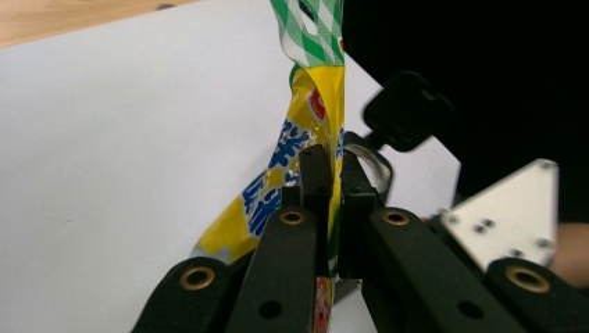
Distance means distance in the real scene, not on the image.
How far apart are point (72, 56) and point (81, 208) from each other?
16.2 centimetres

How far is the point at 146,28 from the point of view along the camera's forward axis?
0.36 meters

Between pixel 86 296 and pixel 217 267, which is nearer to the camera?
pixel 217 267

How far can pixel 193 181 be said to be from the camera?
0.966 feet

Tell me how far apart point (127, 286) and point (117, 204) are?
0.220ft

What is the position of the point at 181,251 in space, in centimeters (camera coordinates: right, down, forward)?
(-9.7, 7.3, 25.7)

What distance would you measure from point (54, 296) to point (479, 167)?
1.37 m

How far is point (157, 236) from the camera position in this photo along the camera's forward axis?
25.3cm

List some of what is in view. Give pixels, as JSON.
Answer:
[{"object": "thin pouch", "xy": [306, 118]}]

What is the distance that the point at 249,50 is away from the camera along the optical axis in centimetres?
43.6

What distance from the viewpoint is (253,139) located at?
0.36 metres

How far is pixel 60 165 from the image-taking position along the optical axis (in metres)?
0.24

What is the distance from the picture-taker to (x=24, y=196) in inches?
8.70

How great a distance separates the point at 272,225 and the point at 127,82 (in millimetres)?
308

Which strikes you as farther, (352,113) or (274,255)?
(352,113)

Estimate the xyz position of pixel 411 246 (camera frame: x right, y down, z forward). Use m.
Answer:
(0.025, 0.017, 0.064)

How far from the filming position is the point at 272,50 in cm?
46.3

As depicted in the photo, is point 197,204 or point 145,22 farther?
point 145,22
